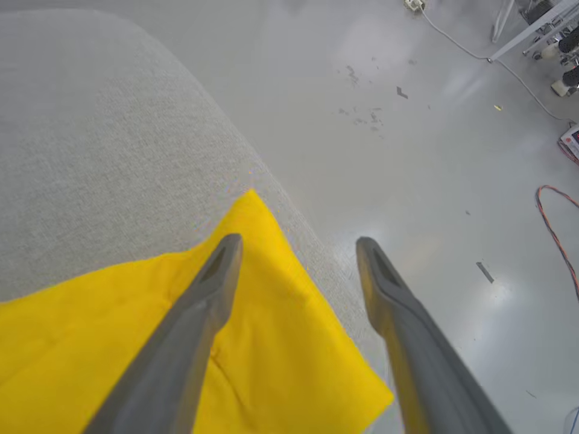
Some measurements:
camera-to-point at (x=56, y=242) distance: 19.6cm
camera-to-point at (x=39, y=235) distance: 19.4cm
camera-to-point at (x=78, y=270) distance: 19.3cm
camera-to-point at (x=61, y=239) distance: 19.8cm
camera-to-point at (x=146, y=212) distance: 23.0cm
